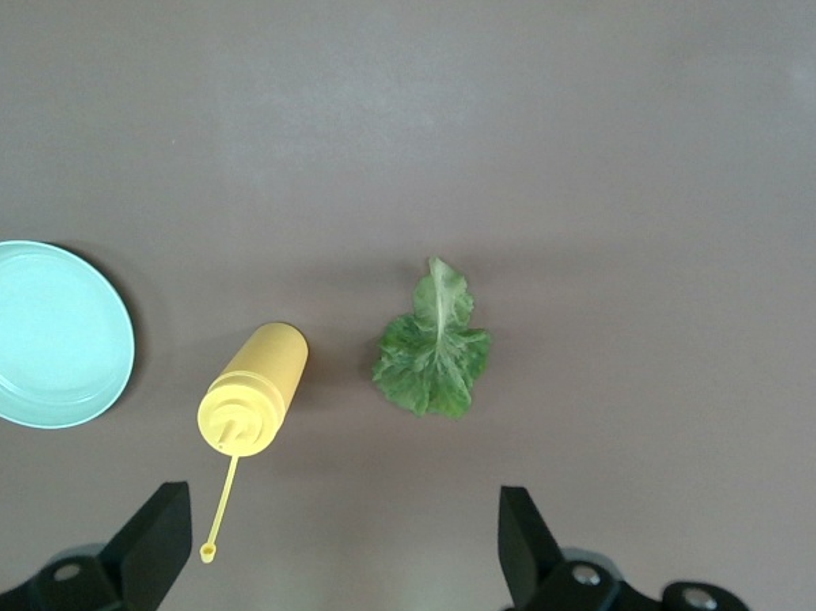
Q1. Need the left-right offset of the leaf wrt the fingertips.
A. 6.0 cm right
B. 6.0 cm left
A1. A. 6.0 cm right

Q2. For alignment with the yellow squeeze bottle, is a left correction of the hand required?
A. No
B. Yes
A2. B. Yes

Q3. What's the distance to the yellow squeeze bottle from the camera position?
A. 80.4 cm
B. 38.8 cm
C. 18.7 cm
A3. B. 38.8 cm

Q4. Give the depth of the leaf relative to the camera.
A. 54.7 cm
B. 111.0 cm
C. 225.4 cm
D. 457.6 cm
A4. A. 54.7 cm

